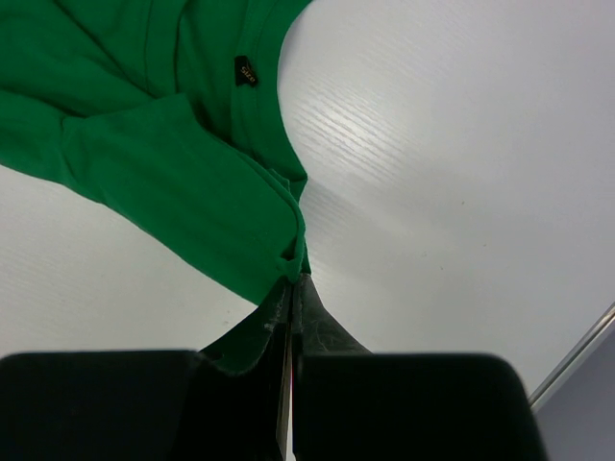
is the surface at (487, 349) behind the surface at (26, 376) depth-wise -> yep
